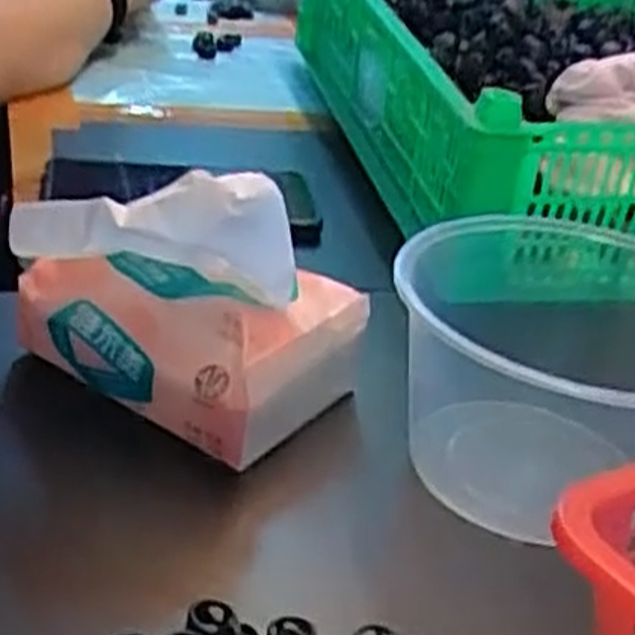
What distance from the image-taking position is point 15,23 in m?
0.74

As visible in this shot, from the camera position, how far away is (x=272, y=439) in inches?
17.55

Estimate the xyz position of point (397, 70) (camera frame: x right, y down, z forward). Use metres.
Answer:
(0.048, -0.152, 0.687)

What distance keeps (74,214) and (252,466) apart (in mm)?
131

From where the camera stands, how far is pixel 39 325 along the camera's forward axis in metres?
0.46

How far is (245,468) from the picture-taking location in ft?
1.43

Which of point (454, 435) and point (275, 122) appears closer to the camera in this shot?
point (454, 435)

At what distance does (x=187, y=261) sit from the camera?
428 millimetres

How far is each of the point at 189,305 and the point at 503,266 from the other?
0.22 metres

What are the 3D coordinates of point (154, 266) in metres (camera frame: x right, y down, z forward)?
(-0.069, -0.022, 0.444)

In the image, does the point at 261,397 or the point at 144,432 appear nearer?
the point at 261,397

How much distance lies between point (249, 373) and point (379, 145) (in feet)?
1.11

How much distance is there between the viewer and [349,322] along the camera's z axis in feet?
1.54

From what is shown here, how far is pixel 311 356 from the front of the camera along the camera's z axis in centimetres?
45.0

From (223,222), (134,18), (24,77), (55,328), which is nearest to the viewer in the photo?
(223,222)

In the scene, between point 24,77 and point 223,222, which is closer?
point 223,222

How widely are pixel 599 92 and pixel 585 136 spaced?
0.374 feet

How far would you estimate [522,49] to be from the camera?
0.74 m

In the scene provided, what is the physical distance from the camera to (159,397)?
0.44m

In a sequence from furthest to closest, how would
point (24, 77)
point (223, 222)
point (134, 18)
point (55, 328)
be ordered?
point (134, 18) > point (24, 77) > point (55, 328) > point (223, 222)

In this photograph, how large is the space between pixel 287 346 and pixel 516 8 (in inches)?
17.93

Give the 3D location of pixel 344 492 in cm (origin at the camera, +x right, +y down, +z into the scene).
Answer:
(1.2, 8.0, 47.7)

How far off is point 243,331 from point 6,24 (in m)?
0.42
